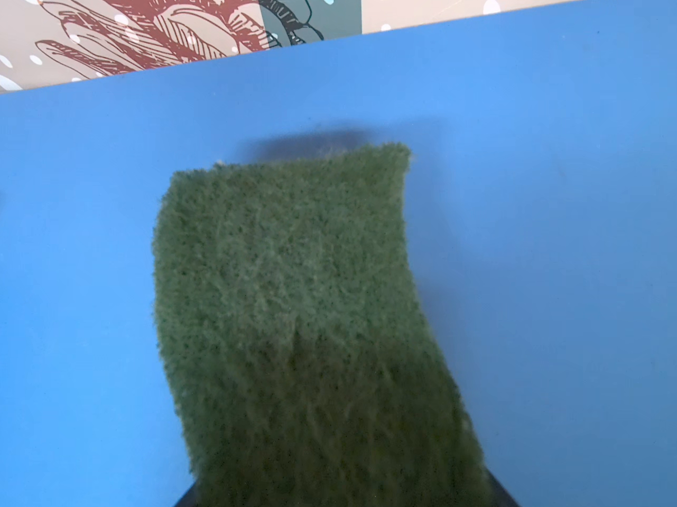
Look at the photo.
**Question:** Find the blue board and give the pixel.
**Answer:** column 608, row 240

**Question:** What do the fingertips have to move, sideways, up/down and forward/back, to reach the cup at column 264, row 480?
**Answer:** I don't see the cup anywhere in the frame.

**Question:** Move the jaws to point at the dark green sponge at column 305, row 349: how far each way?
**Answer:** Left by 1 cm, then up by 4 cm

